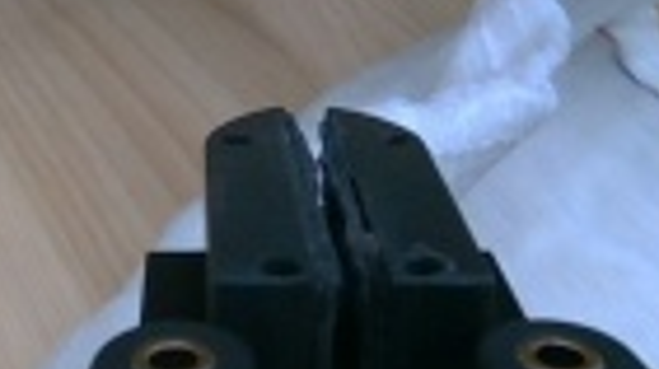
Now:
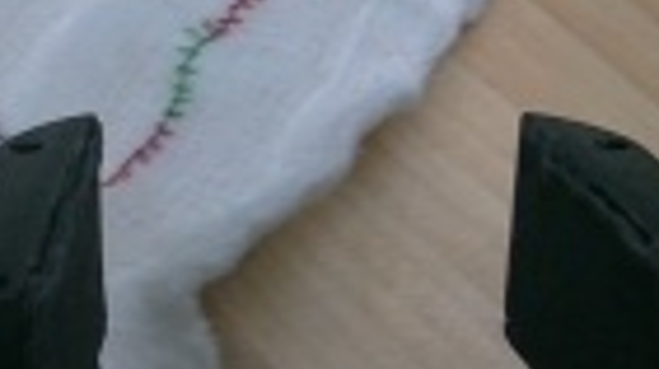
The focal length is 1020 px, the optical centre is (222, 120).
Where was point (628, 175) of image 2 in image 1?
on the gripper
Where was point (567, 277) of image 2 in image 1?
on the gripper
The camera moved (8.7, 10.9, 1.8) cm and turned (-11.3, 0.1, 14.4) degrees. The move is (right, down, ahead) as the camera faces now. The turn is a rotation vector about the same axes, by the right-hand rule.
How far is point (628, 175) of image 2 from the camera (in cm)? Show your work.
Same point in image 1: it moves with the camera, so can't triangulate
Depth ≈ 8.5 cm
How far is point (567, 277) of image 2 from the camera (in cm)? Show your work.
Same point in image 1: it moves with the camera, so can't triangulate
Depth ≈ 8.6 cm
